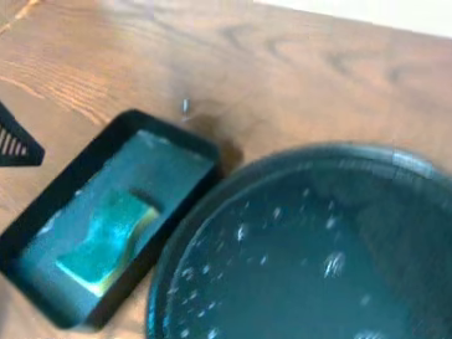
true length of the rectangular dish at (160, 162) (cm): 27.8
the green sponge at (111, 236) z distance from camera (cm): 47.0
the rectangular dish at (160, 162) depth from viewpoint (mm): 545
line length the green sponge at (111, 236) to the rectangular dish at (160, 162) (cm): 13.0
